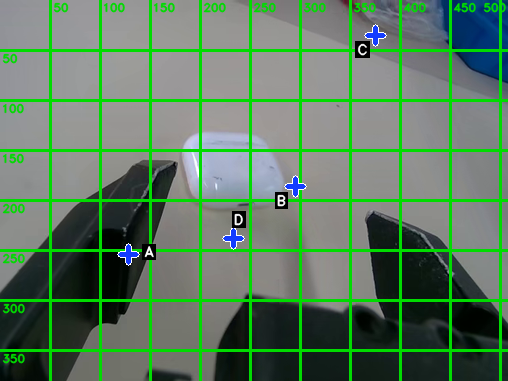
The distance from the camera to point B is 16.8 cm.
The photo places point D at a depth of 14.0 cm.
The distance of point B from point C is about 26.3 cm.
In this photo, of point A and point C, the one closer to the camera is point A.
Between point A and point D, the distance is 8.0 cm.
